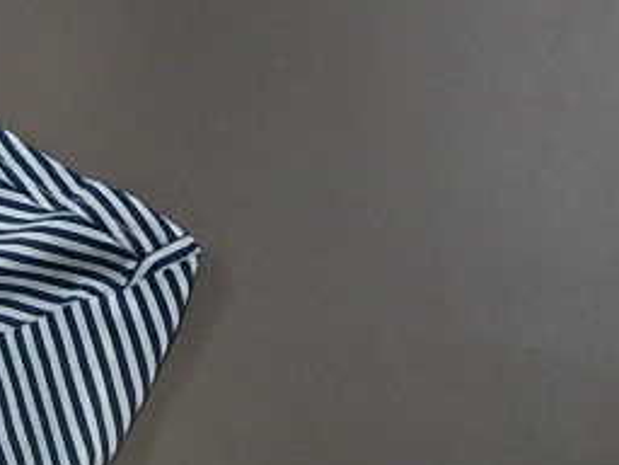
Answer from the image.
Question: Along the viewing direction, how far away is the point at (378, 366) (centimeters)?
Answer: Looks like 37.4 centimeters.

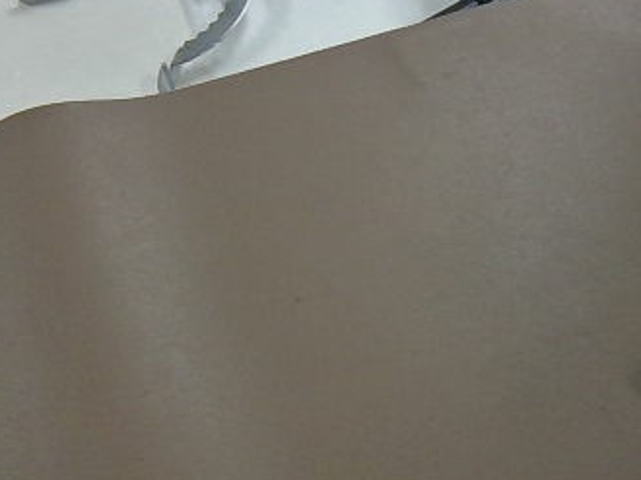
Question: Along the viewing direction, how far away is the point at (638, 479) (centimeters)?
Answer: Looks like 28.9 centimeters.

